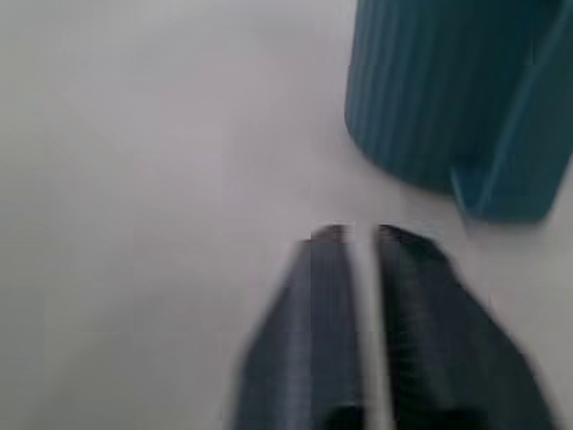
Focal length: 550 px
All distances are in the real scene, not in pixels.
Kindly provide the distance between point column 369, row 114 and point column 346, row 113.
approx. 1.7 centimetres
Is point column 530, row 49 less than 20 centimetres away from where the picture was taken? Reply YES or NO.
YES
Depth estimate for point column 346, row 113, please.
approx. 18.7 centimetres
How far away does point column 505, row 153 sit from the point where this was shot?
approx. 14.0 centimetres
Now determine: point column 483, row 57 or point column 378, row 64, which is farther from the camera?
point column 378, row 64
Identify the one closer to the camera: point column 522, row 75 or point column 369, row 114.
point column 522, row 75
Please determine how far apart point column 522, row 75 and point column 530, row 49 are.
approx. 0.8 centimetres
